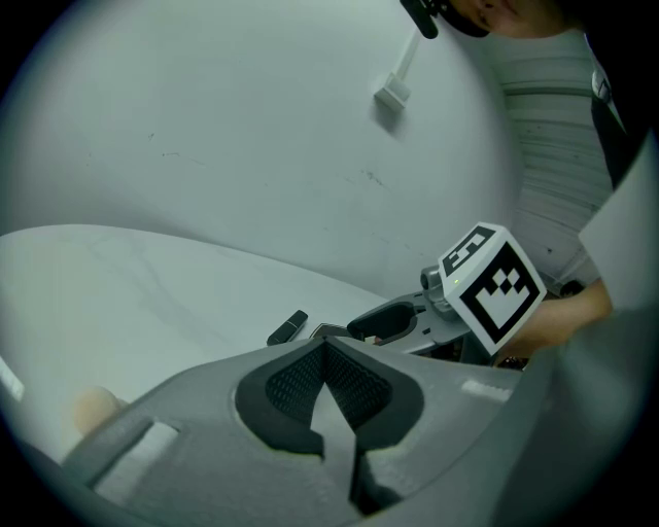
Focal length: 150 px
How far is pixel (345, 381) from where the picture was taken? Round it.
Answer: 0.08m.
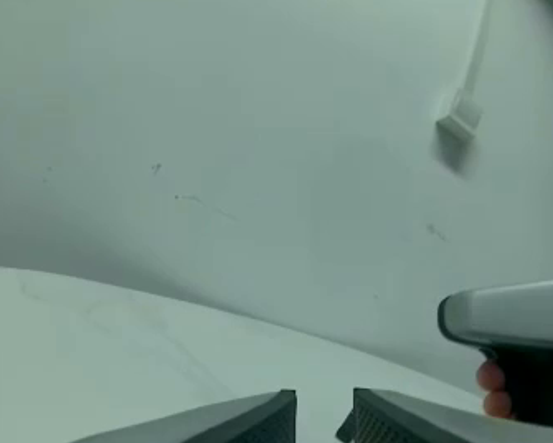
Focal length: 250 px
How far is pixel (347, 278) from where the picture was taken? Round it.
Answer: 0.50m.
